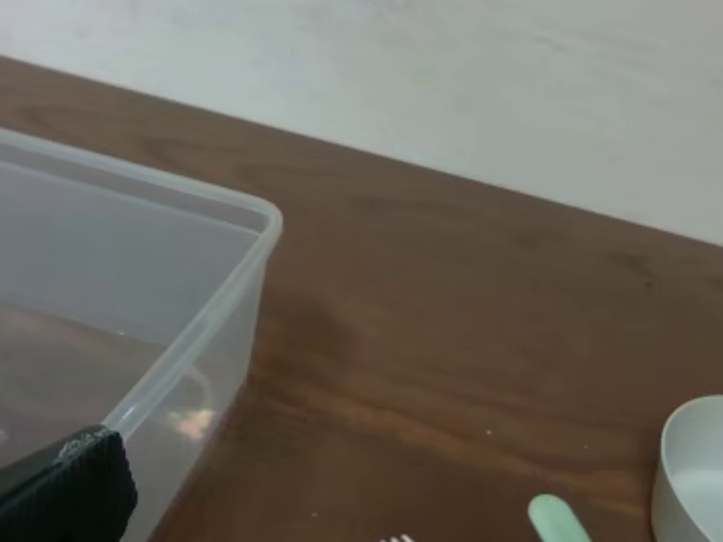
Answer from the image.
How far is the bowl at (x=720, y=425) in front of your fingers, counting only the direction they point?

19.9cm

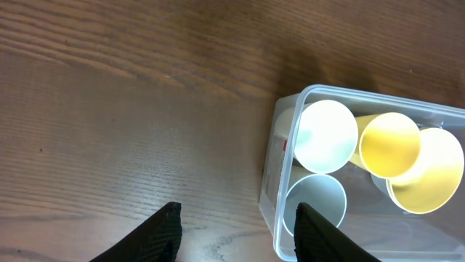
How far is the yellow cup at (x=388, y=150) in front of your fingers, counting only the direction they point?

17.8cm

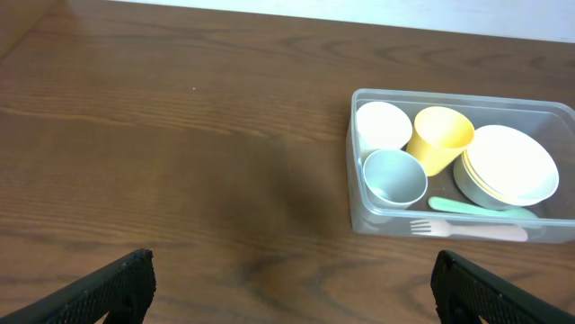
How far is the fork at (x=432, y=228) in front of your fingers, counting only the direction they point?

21.1cm

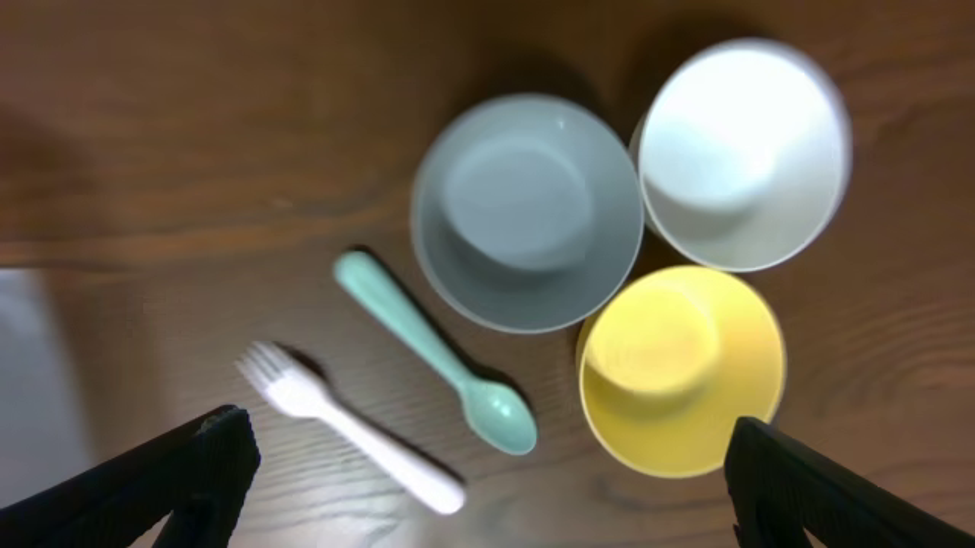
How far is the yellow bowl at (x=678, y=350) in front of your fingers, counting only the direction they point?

19.2cm

